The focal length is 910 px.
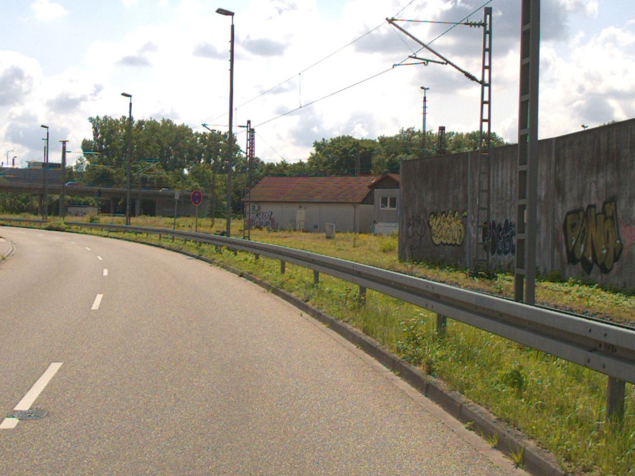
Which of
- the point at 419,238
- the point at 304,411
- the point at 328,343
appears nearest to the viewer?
the point at 304,411

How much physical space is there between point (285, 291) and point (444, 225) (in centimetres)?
1816

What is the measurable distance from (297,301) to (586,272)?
460 inches

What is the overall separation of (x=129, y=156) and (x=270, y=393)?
6211cm

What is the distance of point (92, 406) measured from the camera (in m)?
7.37

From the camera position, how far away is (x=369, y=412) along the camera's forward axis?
7280mm

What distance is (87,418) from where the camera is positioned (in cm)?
690

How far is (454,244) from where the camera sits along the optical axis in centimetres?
3416

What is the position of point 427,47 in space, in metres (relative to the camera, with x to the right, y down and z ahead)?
(3.24, -5.37, 27.18)

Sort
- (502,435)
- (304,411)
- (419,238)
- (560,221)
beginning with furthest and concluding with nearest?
(419,238), (560,221), (304,411), (502,435)

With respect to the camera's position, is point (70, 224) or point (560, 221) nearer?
point (560, 221)

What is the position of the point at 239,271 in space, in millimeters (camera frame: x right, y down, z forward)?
(-2073, 835, 24112)

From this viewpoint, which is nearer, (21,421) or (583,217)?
(21,421)

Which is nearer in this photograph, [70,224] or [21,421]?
[21,421]

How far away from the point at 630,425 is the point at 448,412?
2121 millimetres

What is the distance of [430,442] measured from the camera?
6.46m

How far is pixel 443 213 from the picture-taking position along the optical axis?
35.0 metres

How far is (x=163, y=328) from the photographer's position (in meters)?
12.6

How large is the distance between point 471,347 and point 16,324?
6944 millimetres

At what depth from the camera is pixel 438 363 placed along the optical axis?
8.57m

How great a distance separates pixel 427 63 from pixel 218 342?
17.8 meters

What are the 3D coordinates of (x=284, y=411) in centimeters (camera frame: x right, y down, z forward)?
(-26, 131, 727)

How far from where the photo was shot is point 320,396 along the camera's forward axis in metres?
7.88
